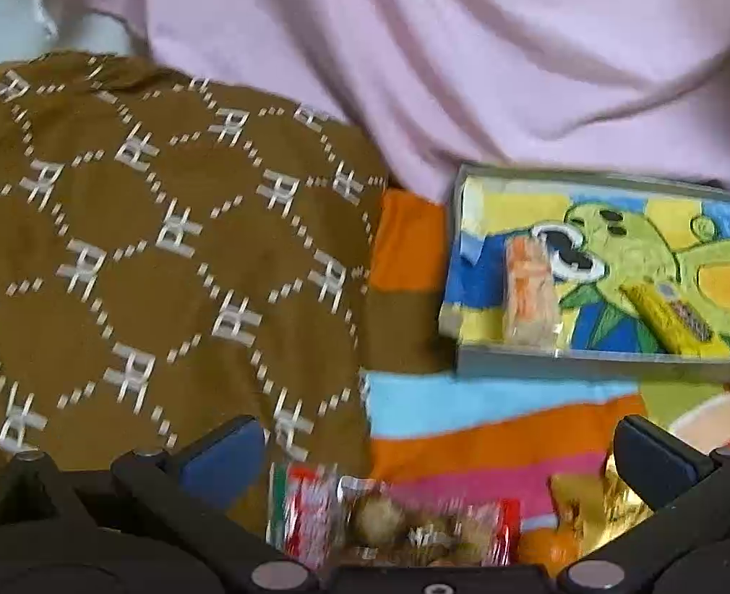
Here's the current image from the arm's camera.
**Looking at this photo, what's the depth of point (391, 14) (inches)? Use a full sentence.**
Point (391, 14) has a depth from the camera of 17.9 inches.

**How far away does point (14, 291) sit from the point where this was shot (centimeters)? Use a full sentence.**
The distance between the lens and point (14, 291) is 26.3 centimeters.

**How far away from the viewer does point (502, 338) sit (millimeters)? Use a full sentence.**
In this image, the depth of point (502, 338) is roughly 343 millimeters.

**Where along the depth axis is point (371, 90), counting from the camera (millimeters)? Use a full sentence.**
The camera is separated from point (371, 90) by 470 millimeters.

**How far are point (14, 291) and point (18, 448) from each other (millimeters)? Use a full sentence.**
Between point (14, 291) and point (18, 448), the distance is 88 millimeters.

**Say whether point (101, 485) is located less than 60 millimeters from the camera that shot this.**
nope

